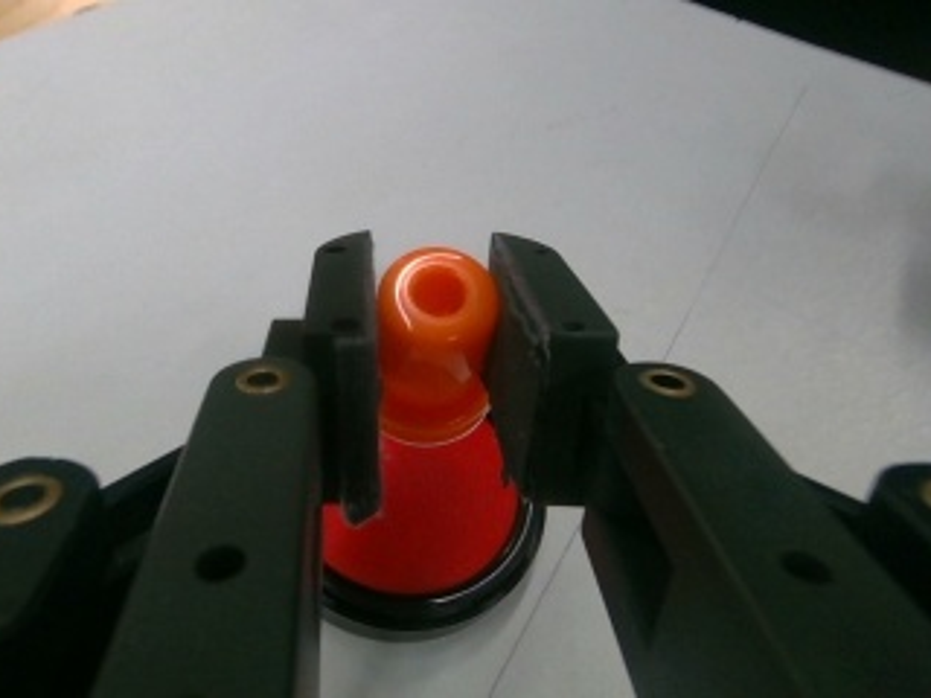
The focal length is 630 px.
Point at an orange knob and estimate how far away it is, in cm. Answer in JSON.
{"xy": [434, 289], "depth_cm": 9.6}
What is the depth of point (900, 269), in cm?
24.3
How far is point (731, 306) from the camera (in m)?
0.218
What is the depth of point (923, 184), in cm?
28.6
